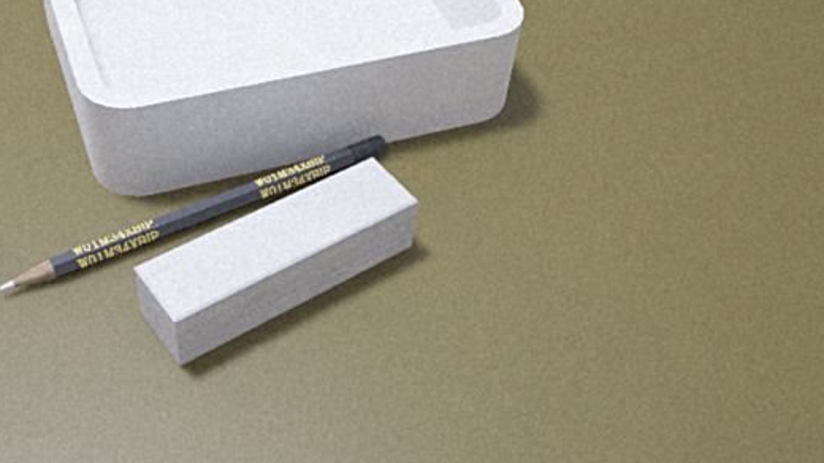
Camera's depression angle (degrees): 47 deg
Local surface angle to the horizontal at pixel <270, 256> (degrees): 0 deg
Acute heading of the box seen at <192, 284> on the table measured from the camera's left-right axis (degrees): 38 deg
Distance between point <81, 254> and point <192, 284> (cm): 4.8 cm
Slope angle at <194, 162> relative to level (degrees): 90 deg
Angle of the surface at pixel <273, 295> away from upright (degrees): 0 deg
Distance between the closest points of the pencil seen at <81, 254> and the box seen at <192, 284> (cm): 1.7 cm
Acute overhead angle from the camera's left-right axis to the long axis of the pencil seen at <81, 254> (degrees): 34 deg
